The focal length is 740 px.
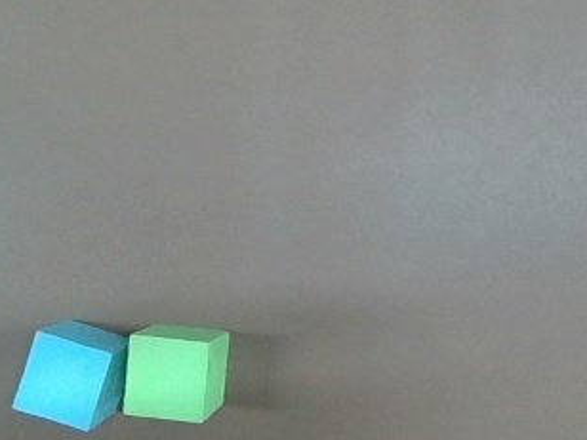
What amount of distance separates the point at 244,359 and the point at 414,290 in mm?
149

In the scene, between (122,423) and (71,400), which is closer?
(71,400)

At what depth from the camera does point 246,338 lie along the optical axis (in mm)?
611

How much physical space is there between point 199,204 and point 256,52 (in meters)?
0.132

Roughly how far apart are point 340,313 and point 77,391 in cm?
20.4

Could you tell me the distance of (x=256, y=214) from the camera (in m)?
0.611

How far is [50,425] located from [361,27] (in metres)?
0.411

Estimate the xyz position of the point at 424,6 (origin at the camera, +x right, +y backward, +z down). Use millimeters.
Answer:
(106, -595, -173)

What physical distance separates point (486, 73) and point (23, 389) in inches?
16.89

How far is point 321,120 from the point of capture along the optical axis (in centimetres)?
60.5

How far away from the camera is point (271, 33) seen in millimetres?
611

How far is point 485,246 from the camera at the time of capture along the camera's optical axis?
1.924 feet

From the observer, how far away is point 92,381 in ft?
1.857

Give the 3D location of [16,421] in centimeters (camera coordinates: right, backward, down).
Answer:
(-22.3, -63.4, 16.5)

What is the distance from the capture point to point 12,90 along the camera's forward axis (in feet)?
2.095

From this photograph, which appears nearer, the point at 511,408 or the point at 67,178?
the point at 511,408

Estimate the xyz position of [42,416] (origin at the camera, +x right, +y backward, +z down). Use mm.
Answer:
(-182, -570, 145)

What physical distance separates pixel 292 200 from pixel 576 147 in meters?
0.236

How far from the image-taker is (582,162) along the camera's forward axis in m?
0.577

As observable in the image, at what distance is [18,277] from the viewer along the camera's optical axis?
2.086ft
